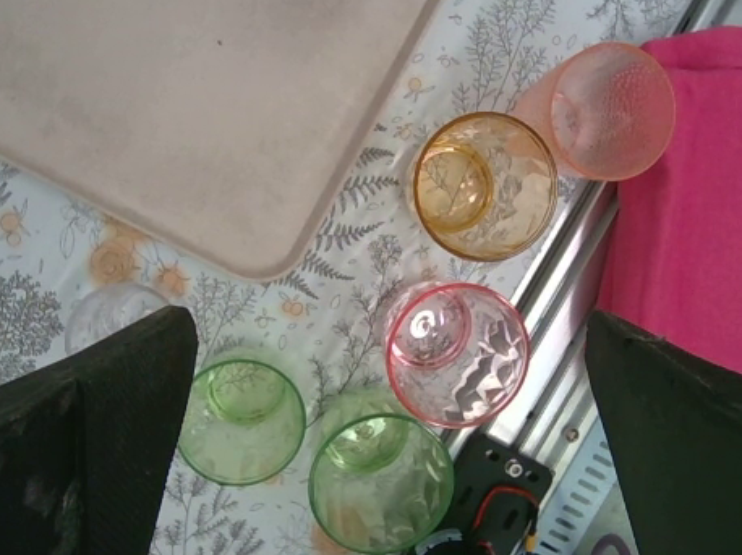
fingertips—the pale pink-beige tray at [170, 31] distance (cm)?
32.5cm
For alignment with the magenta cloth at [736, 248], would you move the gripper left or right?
right
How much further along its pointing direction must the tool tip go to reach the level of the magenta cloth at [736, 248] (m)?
0.192m
